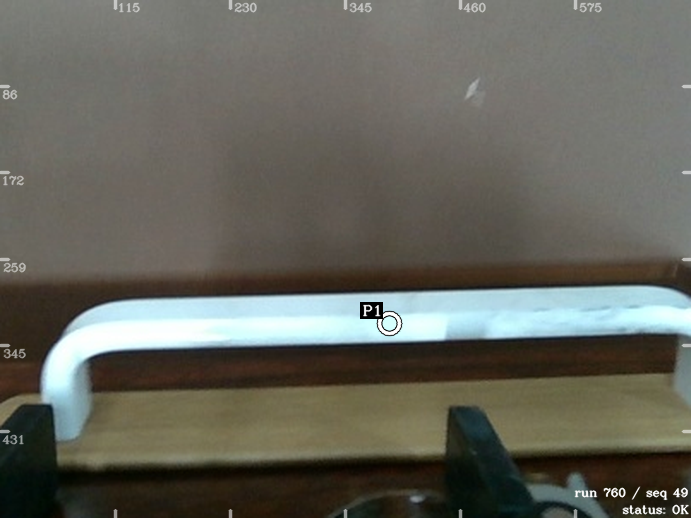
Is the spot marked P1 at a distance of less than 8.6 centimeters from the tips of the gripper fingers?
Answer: Yes.
